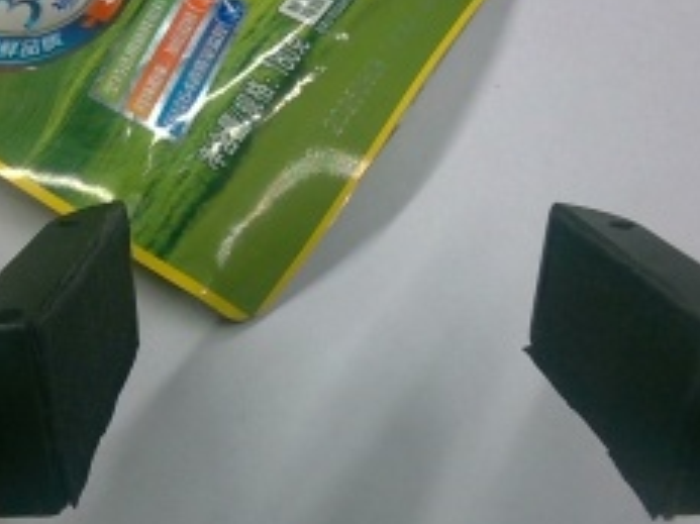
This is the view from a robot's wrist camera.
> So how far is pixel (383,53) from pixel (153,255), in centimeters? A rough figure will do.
around 6 cm
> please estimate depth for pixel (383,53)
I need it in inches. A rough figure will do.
around 5 in
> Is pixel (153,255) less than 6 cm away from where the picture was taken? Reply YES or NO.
NO
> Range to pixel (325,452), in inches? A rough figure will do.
around 4 in
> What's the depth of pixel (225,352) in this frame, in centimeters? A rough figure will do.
around 12 cm
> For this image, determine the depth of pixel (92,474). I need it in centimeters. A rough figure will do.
around 10 cm
